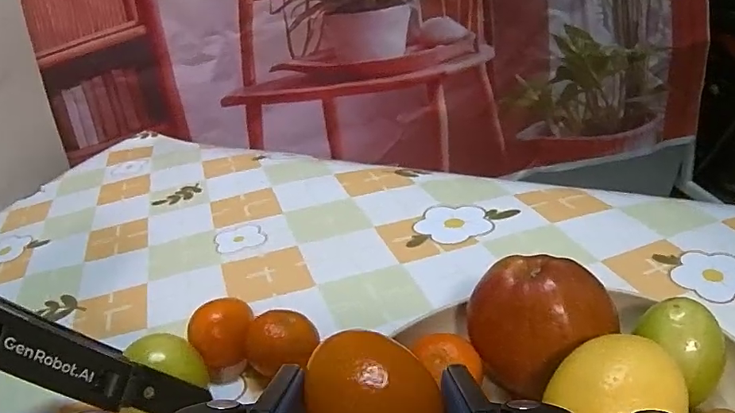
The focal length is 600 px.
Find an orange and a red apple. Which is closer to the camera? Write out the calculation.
Orange: at (372, 403), depth ≈ 12.8 cm
Red apple: at (531, 309), depth ≈ 23.5 cm
Comparison: 12.8 < 23.5
Closer: orange
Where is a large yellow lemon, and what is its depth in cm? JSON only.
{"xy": [620, 373], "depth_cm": 19.0}
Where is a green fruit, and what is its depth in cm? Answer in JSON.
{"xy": [681, 323], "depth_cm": 22.0}
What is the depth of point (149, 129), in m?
0.889
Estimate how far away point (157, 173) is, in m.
0.575
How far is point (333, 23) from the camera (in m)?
0.895
